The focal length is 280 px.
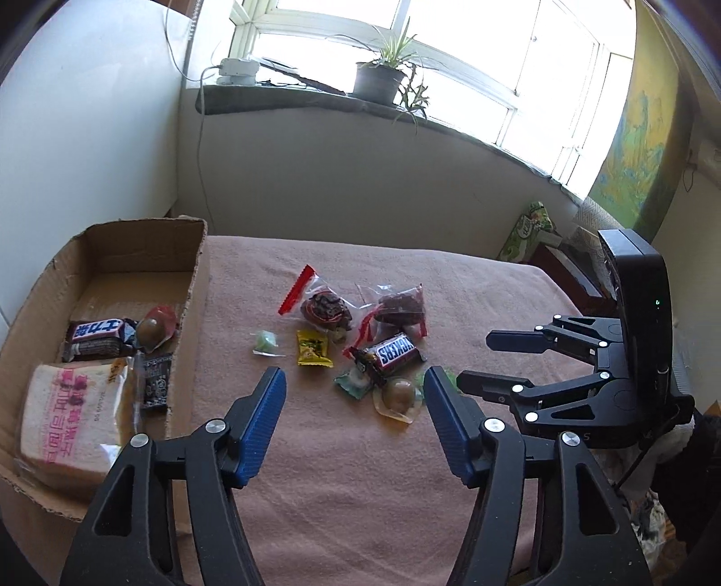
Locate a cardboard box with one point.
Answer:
[198, 289]

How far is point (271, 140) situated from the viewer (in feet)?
1.94

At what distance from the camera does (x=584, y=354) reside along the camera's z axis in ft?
0.47

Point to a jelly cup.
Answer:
(398, 393)

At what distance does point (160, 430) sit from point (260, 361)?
10.1 cm

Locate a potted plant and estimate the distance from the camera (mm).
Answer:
[379,79], 557 mm

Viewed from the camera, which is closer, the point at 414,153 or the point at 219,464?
the point at 219,464

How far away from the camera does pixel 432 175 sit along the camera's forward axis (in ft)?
2.46

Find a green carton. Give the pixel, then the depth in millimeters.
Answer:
(527,235), 902 millimeters

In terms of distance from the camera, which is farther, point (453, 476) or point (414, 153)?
point (414, 153)

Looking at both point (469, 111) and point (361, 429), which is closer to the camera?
point (361, 429)

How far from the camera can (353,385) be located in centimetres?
21.4

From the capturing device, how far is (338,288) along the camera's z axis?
30.4cm

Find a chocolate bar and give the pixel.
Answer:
(97, 336)

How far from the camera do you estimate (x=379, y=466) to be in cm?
16.8

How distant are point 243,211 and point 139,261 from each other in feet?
1.68

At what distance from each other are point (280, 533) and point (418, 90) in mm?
745

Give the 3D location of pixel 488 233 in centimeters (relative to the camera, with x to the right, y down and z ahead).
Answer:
(51.0, -25.4, 95.4)

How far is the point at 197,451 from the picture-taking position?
62 mm

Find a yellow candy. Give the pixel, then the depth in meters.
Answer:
(312, 348), 0.223 meters

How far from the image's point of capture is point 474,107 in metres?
1.27

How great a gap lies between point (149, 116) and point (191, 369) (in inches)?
21.22

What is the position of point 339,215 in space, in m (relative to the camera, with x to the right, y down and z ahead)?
(-0.045, -0.245, 0.777)
